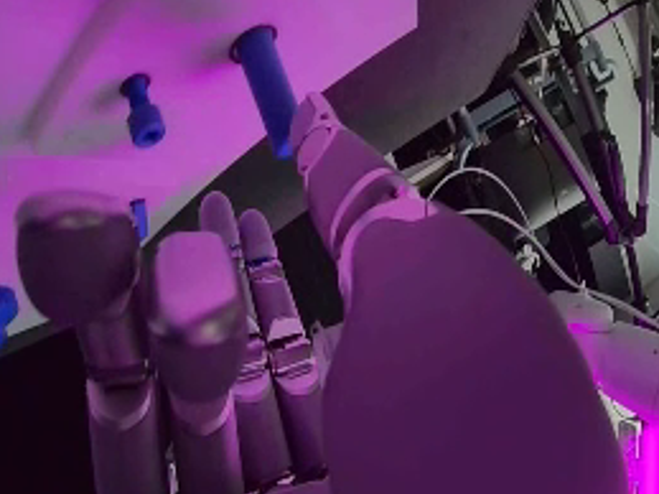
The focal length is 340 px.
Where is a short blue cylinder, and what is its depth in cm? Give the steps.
Position in the image: (255, 49)
Edges: (249, 31), (284, 156)
Span in the image = sqrt((284 - 249)^2 + (156 - 31)^2) = 130 px
True span: about 4.6 cm
Depth = focal length * true span / span in the image = 340 * 4.6 / 130 = 12.0 cm
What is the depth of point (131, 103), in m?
0.104
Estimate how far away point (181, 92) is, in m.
0.131
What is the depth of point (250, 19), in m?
0.118
